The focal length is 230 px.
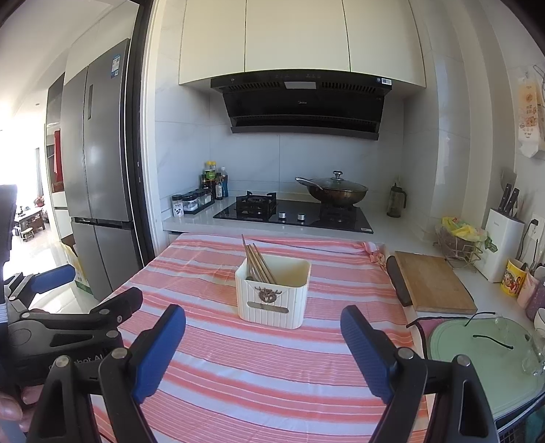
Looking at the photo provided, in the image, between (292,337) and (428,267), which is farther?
(428,267)

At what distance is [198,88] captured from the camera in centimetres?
113.2

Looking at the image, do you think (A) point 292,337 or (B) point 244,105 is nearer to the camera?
(A) point 292,337

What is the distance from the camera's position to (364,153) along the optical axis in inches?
50.20

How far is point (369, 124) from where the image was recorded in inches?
43.73

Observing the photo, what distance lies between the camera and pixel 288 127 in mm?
1242

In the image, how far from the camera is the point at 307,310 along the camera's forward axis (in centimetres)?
54.8

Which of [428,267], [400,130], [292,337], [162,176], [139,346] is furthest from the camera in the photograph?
[400,130]

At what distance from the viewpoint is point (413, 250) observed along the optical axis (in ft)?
2.551

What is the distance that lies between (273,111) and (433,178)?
35.34 inches

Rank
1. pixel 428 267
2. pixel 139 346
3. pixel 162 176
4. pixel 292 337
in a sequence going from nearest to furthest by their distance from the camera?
pixel 139 346, pixel 292 337, pixel 428 267, pixel 162 176

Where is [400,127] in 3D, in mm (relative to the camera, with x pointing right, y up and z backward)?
(801, 608, -1160)

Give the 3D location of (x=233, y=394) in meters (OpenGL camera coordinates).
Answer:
(-0.067, -0.309, -0.312)

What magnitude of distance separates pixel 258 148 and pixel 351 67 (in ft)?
2.585

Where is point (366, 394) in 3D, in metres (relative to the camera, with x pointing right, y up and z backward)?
(0.184, -0.317, -0.303)

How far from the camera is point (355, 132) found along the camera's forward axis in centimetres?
116.9

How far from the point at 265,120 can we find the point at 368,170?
27.29 inches

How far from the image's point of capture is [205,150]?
140.7 cm

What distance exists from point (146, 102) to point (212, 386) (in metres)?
1.082

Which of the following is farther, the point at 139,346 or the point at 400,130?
the point at 400,130

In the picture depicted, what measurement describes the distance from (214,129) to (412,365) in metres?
1.596

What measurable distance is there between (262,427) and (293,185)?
132.5 cm

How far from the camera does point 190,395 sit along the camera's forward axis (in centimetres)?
29.7
